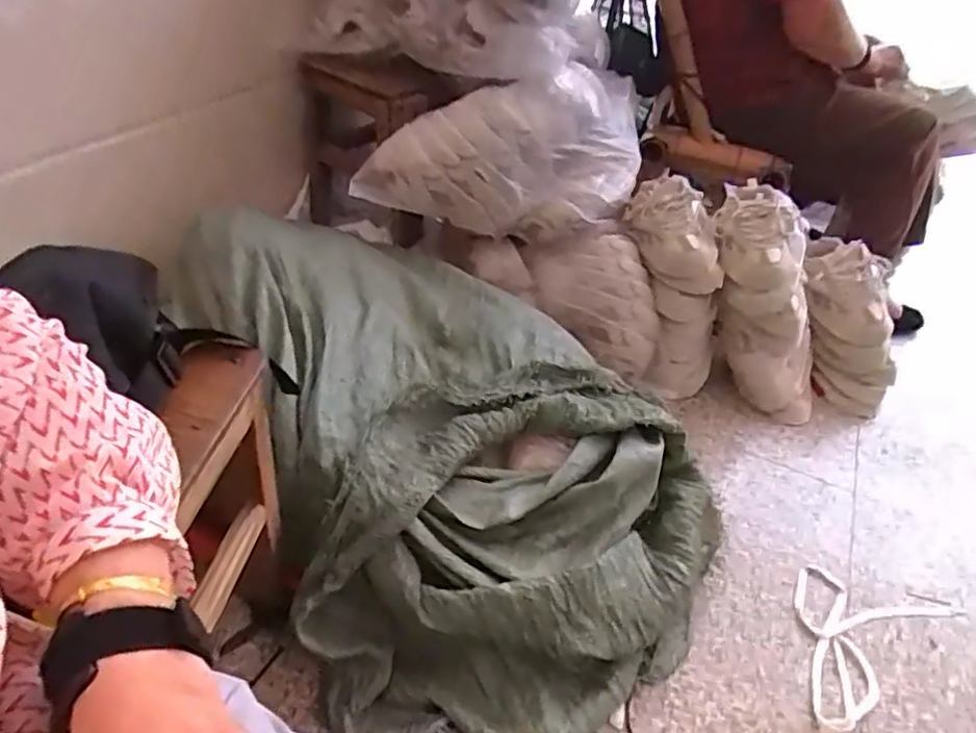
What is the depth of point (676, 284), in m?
1.151
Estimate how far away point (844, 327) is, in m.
1.284
